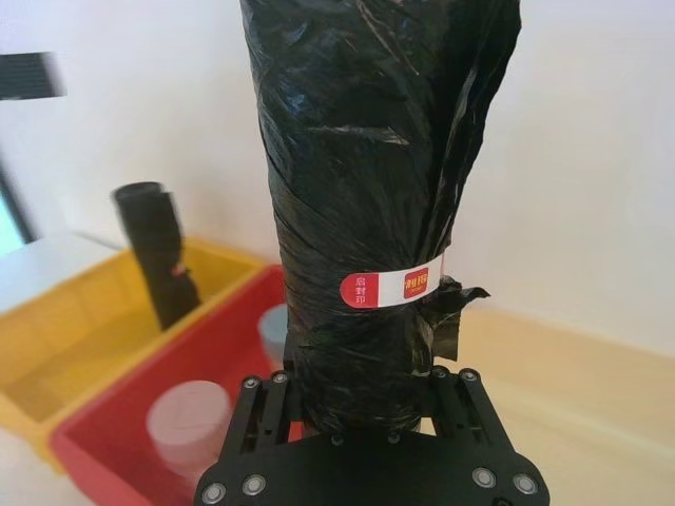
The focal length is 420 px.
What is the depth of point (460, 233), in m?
0.317
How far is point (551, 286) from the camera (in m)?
0.299
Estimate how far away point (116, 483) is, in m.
0.238
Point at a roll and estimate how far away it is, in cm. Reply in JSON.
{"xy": [380, 158], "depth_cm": 8.1}
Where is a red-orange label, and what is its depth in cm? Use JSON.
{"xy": [390, 286], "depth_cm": 9.9}
